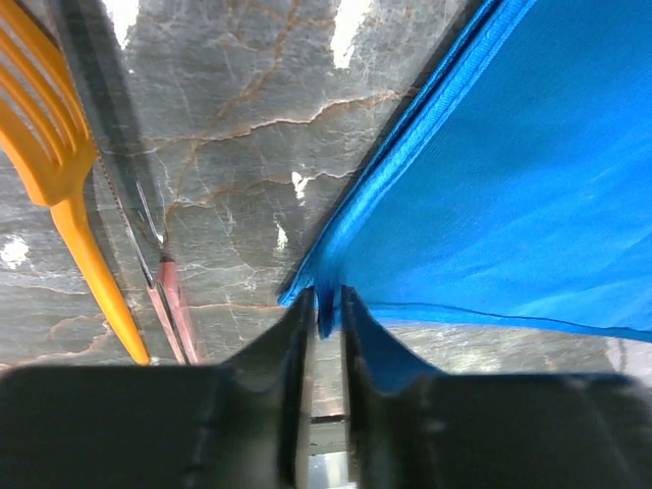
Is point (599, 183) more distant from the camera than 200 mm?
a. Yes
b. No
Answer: b
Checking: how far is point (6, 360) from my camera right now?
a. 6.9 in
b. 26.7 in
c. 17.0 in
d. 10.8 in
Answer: a
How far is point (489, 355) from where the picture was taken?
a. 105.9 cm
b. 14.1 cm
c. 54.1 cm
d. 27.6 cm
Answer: d
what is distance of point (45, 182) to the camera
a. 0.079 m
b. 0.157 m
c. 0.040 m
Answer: a
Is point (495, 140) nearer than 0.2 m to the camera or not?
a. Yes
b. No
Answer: a
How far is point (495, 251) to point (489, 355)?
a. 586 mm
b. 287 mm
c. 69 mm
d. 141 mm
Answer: d
